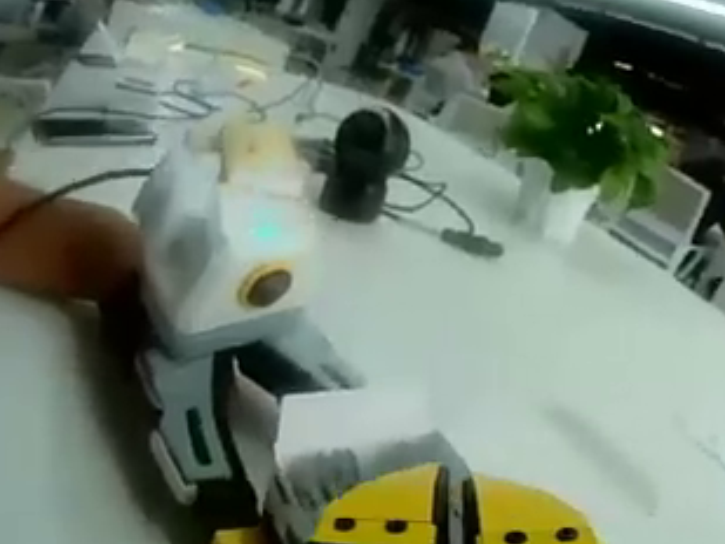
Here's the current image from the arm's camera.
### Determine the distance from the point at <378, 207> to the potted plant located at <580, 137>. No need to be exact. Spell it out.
Thirty-eight centimetres

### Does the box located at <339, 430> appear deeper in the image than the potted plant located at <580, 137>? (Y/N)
N

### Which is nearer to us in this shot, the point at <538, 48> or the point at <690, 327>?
The point at <690, 327>

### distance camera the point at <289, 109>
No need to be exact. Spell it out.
One hundred six centimetres

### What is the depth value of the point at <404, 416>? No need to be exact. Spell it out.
Twenty centimetres

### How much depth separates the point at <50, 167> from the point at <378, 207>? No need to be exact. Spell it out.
Seventeen centimetres

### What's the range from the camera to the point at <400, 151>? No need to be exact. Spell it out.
Fifty-eight centimetres

